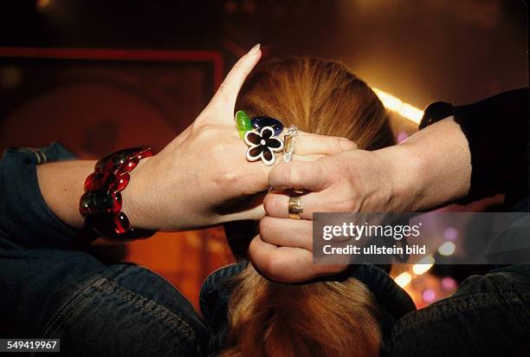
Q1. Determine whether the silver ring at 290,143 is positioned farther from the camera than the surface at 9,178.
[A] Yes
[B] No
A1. B

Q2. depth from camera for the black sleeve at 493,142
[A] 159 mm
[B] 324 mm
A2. B

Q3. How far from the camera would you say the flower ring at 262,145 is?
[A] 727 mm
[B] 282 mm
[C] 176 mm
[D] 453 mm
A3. B

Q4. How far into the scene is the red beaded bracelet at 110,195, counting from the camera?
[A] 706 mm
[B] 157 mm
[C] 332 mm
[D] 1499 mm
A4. C

